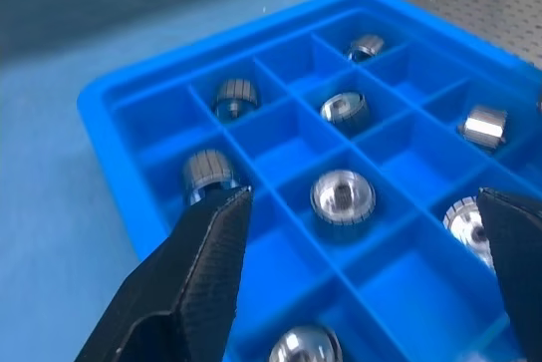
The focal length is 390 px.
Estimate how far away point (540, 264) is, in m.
0.08
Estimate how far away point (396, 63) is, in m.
0.29
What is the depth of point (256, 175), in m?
0.22
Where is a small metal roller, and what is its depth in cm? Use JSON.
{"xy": [209, 172], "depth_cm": 22.0}
